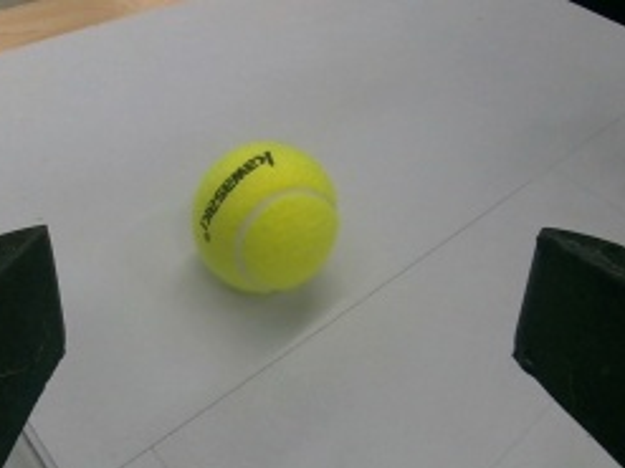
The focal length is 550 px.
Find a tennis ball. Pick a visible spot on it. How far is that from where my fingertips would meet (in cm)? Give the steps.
Where the fingertips would meet: at (279, 280), depth ≈ 10.8 cm
Tennis ball: at (264, 203), depth ≈ 22.0 cm
Forward = object depth - fingertip depth = 22.0 - 10.8 = 11.2 cm
Right of the fingertips ≈ -0.1 cm
Down from the fingertips ≈ -3.5 cm
Distance = √(forward² + right² + down²) = √(11.2² + (-0.1)² + (-3.5)²) = 11.7 cm
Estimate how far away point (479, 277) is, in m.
0.288
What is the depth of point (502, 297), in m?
0.281
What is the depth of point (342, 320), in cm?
26.1
